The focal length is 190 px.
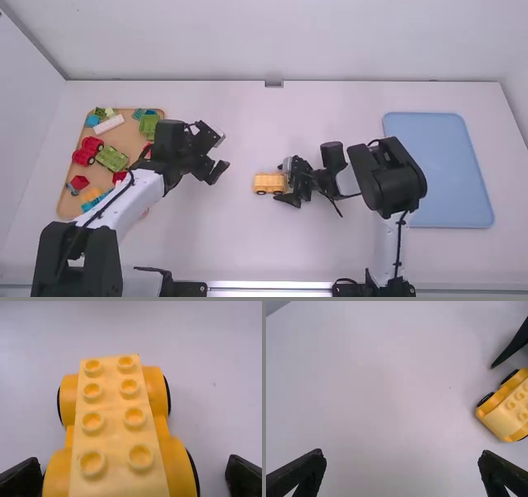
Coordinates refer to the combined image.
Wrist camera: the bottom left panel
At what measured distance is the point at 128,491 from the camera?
2.41 inches

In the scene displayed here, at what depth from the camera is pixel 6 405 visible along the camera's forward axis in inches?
5.35

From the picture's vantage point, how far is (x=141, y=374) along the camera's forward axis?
0.09m

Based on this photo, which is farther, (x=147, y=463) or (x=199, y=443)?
(x=199, y=443)

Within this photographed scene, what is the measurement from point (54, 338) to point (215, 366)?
0.501 feet

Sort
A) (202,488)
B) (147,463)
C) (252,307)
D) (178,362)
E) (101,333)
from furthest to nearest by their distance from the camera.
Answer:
1. (252,307)
2. (101,333)
3. (178,362)
4. (202,488)
5. (147,463)

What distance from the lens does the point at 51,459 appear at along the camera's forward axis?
0.252ft

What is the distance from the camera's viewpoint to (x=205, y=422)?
0.12 m

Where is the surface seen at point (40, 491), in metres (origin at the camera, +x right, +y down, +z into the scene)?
(-0.045, 0.046, 0.095)

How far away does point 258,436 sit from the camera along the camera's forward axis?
113 mm

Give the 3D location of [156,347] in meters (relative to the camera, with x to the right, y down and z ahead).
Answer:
(0.023, -0.047, 0.173)

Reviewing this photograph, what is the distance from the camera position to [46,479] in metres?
0.07

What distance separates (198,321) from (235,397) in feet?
0.35

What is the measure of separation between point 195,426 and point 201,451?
1.7 centimetres

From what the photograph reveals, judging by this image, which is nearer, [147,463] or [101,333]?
[147,463]

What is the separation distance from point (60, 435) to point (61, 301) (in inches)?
7.88

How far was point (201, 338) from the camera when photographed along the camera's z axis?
0.18 m

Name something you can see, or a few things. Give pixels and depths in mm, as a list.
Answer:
- yellow car [117,488]: 61 mm
- rounded fenders [180,470]: 70 mm
